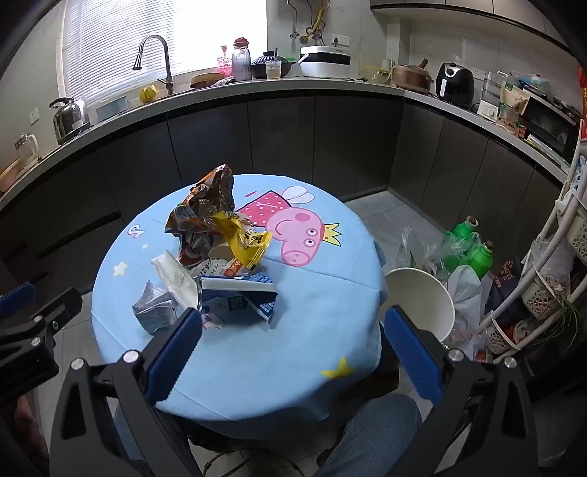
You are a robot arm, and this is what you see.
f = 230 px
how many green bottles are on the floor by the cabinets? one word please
two
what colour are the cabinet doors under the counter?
the cabinet doors under the counter are dark grey, almost black.
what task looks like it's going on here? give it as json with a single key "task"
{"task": "clearing trash off the table"}
The table at column 312, row 367 and the white bin at column 422, row 301: distance? Use a full sentence.
A straight line from the table at column 312, row 367 to the white bin at column 422, row 301 would be 39.2 centimeters long.
